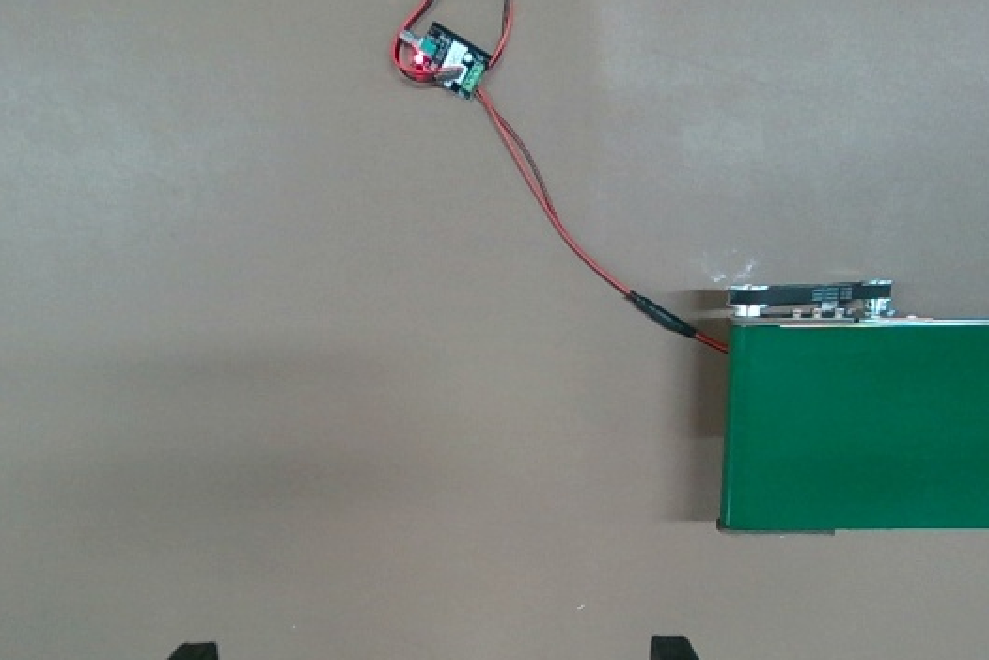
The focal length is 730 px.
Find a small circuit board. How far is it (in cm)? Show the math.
Pixel: (439, 51)
Endpoints: (420, 43), (480, 78)
Size in pixels = √((480 − 420)² + (78 − 43)²) = 69 px
Physical size ≈ 4.9 cm
Depth = focal length × physical size / size in pixels = 730 × 4.9 / 69 = 51.8 cm
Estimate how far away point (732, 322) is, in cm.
50.1
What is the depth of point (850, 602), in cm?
60.8
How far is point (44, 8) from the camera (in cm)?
53.2
